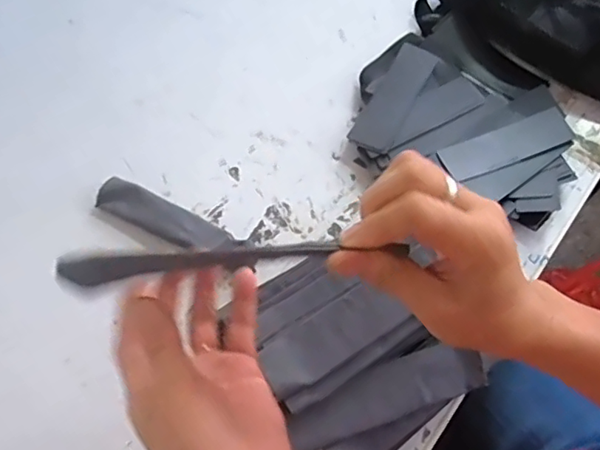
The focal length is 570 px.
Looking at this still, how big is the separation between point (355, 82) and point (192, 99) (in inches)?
7.33

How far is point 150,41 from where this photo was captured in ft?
2.37

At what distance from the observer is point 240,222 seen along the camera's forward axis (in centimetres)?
61.1

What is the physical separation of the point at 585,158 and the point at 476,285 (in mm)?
402

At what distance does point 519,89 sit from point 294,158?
27.4 centimetres

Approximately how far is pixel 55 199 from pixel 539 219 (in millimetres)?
504

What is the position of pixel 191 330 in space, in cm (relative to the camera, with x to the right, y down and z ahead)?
(-6.7, 6.7, 39.4)

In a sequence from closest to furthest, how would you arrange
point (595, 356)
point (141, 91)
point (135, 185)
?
point (595, 356) < point (135, 185) < point (141, 91)

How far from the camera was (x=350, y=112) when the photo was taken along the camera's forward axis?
64.7cm

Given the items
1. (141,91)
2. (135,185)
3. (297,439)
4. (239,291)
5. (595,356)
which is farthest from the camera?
(141,91)

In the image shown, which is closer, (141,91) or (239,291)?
(239,291)

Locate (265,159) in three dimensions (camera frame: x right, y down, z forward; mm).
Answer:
(-34, -73, 639)

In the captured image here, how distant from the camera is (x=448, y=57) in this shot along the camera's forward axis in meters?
0.65

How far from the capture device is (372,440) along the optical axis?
467 mm

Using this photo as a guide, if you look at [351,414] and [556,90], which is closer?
[351,414]

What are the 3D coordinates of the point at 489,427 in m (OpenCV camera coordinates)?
(0.195, 0.207, 0.573)

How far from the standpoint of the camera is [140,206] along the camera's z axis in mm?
614

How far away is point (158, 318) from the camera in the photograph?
333 mm

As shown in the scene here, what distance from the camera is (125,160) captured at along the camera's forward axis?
65.7 cm

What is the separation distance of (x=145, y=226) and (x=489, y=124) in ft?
1.25

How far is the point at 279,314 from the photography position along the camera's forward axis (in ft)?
1.68

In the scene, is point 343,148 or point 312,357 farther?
point 343,148

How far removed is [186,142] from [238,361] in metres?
0.34
